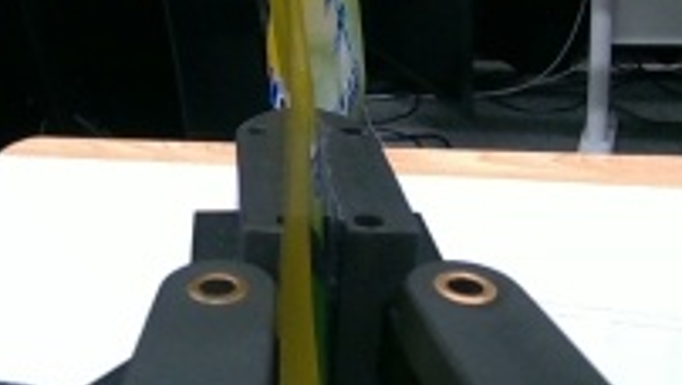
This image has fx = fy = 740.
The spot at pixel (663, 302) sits 1.1 ft from the camera.
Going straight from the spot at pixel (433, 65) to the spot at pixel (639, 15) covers 1.4 ft.
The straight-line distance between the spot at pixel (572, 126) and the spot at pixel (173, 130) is 3.1 ft.
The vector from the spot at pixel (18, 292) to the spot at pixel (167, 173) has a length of 0.4 ft.
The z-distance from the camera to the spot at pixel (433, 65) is 5.7 ft.
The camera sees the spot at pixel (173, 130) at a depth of 4.8 ft.
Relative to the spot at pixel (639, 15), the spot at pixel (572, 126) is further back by 0.8 ft.
